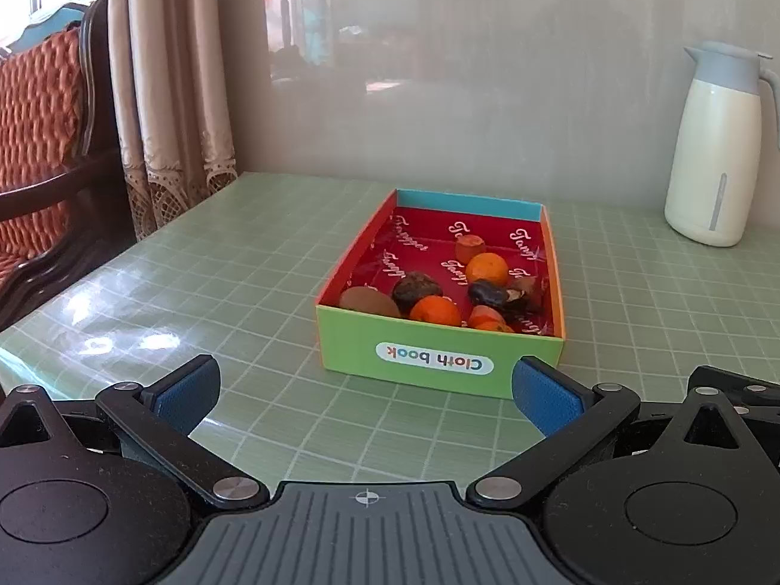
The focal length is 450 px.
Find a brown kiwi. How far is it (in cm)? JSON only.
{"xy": [368, 302], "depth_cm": 29.6}
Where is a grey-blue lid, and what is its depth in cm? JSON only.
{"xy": [728, 70], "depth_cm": 36.3}
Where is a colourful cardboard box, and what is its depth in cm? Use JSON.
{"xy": [440, 368], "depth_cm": 27.4}
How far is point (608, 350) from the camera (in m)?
0.308
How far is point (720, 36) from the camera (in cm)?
42.2
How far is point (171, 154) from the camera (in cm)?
67.6
